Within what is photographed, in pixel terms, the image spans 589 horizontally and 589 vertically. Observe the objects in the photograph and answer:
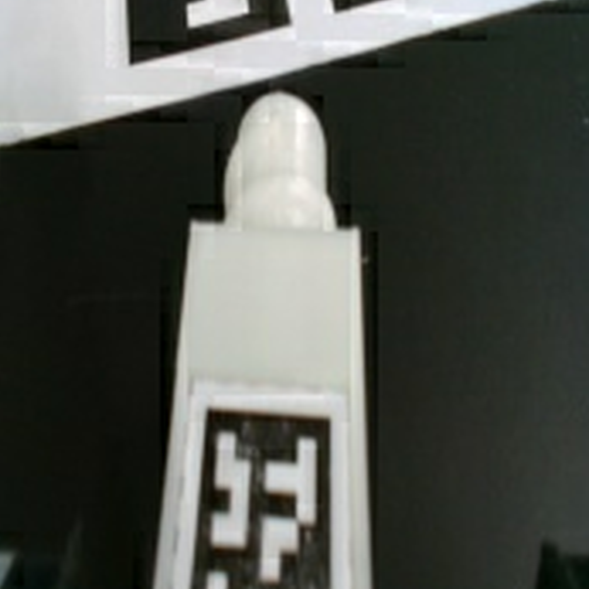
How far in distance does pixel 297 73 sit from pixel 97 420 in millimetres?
78

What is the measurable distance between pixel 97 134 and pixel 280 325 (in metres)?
0.082

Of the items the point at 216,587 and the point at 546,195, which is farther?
the point at 546,195

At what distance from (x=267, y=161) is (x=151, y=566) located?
0.167 ft

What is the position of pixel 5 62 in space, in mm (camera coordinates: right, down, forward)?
(-85, -38, 155)

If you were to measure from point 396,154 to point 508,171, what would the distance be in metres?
0.029

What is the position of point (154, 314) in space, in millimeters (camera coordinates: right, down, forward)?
(-33, 3, 126)

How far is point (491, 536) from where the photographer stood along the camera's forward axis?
0.109 meters

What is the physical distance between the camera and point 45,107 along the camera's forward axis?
0.149m

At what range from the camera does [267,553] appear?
0.076 meters

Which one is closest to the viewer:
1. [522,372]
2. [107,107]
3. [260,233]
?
[260,233]

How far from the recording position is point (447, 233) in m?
0.135

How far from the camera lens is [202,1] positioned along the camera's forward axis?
0.165 m

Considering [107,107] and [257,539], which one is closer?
[257,539]

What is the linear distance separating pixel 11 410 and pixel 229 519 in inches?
2.60

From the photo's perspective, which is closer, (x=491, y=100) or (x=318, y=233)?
(x=318, y=233)

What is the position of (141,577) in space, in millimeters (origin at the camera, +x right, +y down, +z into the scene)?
(-30, 31, 105)

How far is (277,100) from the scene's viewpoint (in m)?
0.114

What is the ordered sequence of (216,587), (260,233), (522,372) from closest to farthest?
(216,587), (260,233), (522,372)

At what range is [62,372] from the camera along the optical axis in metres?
0.120

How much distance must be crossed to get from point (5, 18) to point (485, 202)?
143 millimetres

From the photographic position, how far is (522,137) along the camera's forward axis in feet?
0.481

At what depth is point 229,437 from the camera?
0.269ft
